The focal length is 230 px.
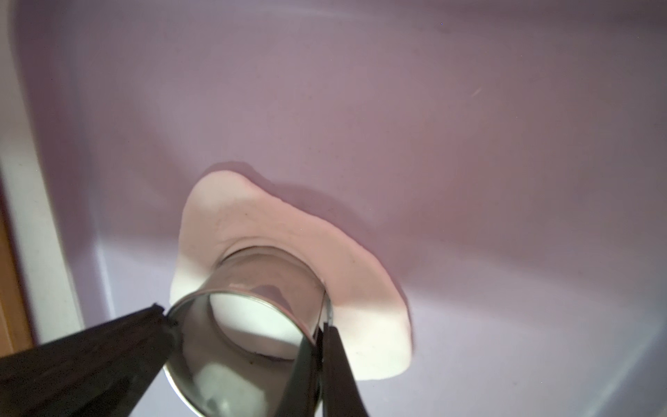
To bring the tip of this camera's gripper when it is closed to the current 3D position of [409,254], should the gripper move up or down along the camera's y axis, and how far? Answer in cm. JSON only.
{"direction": "up", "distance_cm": 3.2}

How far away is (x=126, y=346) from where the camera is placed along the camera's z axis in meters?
0.084

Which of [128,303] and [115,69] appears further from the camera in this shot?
[128,303]

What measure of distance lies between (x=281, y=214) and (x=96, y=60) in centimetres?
10.3

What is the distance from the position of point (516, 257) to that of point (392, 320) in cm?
5.9

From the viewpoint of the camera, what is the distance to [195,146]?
0.347ft

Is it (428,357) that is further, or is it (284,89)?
(428,357)

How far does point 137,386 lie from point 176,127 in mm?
100

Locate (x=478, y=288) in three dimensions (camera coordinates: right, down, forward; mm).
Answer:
(68, 33, 102)

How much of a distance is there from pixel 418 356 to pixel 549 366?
0.056 m

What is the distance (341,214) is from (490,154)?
6.0 cm

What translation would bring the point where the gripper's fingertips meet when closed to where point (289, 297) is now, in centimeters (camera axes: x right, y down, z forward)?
(-1.4, -1.7, -0.1)

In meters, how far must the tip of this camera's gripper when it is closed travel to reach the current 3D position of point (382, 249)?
0.043

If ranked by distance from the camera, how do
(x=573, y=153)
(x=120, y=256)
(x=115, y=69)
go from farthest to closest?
(x=120, y=256) > (x=115, y=69) > (x=573, y=153)

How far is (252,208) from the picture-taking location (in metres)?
0.110

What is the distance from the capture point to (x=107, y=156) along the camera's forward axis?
11.6 cm

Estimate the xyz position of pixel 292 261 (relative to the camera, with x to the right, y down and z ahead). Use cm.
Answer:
(-1.5, 2.4, 11.3)

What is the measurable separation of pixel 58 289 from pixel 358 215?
205 mm

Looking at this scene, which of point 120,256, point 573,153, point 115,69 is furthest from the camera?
point 120,256

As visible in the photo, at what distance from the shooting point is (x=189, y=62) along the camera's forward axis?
9.6 cm

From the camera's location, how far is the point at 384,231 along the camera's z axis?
0.335 feet

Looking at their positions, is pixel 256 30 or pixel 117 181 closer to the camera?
pixel 256 30

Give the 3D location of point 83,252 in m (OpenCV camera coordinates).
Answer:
(-0.144, 0.025, 0.141)

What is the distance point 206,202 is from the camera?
0.113 metres

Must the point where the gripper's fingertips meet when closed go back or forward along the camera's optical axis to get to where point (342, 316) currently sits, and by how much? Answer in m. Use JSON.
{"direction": "forward", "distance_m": 0.025}

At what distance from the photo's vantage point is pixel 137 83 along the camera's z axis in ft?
0.336

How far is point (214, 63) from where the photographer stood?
0.094 meters
